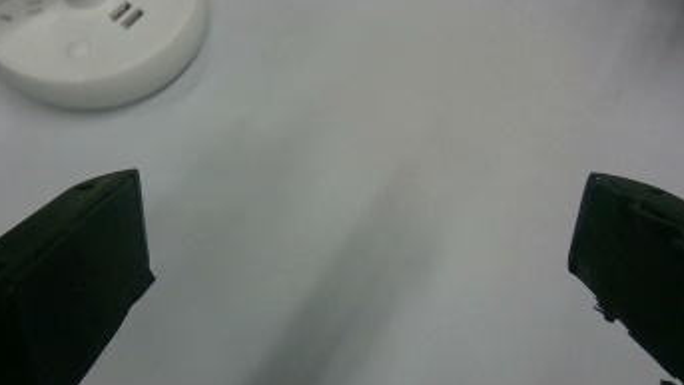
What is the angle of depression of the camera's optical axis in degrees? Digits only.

68

